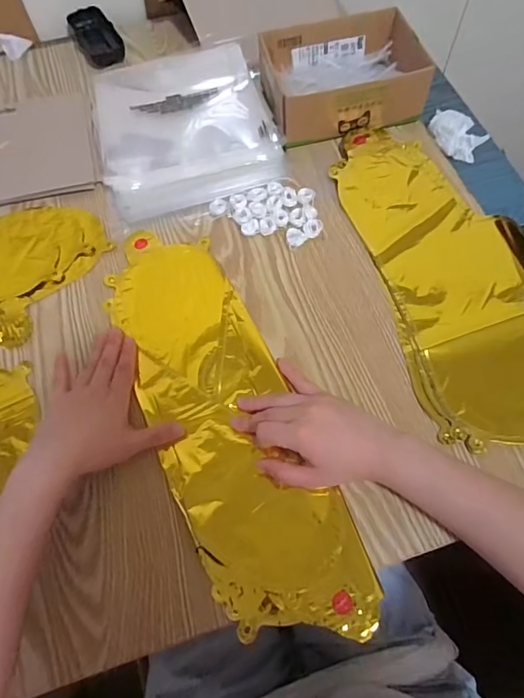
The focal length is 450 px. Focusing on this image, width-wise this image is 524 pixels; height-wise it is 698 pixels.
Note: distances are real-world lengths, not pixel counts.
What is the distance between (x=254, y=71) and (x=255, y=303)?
1.198 ft

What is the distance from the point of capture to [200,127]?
0.564 metres

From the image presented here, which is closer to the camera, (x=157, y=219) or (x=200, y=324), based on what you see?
(x=200, y=324)

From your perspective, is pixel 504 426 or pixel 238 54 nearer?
pixel 504 426

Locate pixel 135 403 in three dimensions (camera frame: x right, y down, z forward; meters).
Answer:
(-0.121, 0.053, 0.436)

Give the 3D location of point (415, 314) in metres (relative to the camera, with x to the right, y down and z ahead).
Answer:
(0.158, -0.035, 0.467)

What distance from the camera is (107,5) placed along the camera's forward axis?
2.195ft

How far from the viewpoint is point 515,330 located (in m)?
0.440

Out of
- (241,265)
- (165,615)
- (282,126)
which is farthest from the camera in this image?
(282,126)

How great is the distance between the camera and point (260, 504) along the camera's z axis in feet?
1.294

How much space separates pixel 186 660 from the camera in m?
0.461

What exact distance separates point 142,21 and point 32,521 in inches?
28.30

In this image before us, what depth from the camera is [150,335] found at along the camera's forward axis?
18.30 inches

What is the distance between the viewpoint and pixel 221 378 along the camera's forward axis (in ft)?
1.460

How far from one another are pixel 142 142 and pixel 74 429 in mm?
369

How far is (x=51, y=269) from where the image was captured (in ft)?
1.664

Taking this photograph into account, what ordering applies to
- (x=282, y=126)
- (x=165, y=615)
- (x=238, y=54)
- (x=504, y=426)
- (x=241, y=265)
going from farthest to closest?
(x=238, y=54)
(x=282, y=126)
(x=241, y=265)
(x=504, y=426)
(x=165, y=615)

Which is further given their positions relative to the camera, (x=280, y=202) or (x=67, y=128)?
(x=67, y=128)

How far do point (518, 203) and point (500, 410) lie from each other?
0.276 meters

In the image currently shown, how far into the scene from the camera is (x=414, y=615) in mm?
506

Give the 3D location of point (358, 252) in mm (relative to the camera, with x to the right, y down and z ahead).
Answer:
(107, -108, 506)

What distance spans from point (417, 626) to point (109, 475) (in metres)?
0.374

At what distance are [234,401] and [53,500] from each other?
173 millimetres
